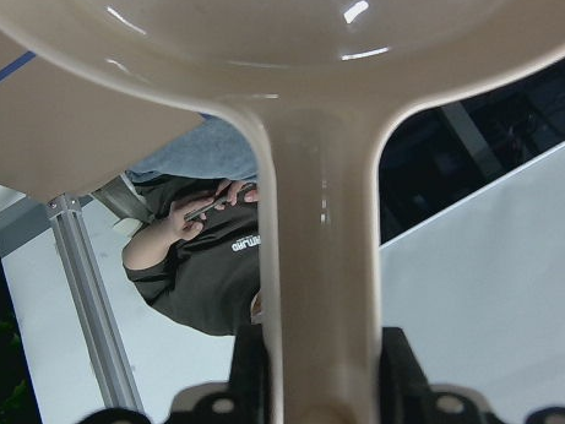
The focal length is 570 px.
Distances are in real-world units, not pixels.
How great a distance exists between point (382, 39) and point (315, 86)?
0.049m

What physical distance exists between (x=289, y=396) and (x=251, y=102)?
0.076 metres

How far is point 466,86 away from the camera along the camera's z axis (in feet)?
0.513

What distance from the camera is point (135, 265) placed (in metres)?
1.324

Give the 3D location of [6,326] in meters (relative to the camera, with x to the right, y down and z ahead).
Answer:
(-1.067, 0.443, 2.212)

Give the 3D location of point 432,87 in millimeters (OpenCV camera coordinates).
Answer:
(42, -35, 161)

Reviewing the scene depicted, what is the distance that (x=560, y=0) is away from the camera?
0.170m

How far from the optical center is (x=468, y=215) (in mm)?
1766

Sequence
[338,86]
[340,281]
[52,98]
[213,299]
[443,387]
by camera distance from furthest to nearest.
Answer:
[213,299] > [52,98] > [338,86] > [340,281] > [443,387]

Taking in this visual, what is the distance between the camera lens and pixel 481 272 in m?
1.711

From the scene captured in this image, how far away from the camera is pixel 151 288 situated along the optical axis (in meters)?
1.371

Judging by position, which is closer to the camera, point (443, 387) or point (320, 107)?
point (443, 387)

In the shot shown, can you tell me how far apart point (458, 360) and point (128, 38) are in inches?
66.80

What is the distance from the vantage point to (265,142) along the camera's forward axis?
14.9 centimetres

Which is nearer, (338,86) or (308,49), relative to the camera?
(338,86)

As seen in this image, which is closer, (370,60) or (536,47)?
(536,47)

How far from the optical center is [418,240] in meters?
1.843

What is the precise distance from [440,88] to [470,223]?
1.687 meters

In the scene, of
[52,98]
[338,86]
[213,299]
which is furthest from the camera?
[213,299]

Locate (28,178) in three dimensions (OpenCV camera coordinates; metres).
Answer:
(-0.297, -0.039, 0.669)

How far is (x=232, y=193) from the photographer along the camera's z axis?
1.153 meters

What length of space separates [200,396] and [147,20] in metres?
0.131

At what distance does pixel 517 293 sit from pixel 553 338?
151 millimetres
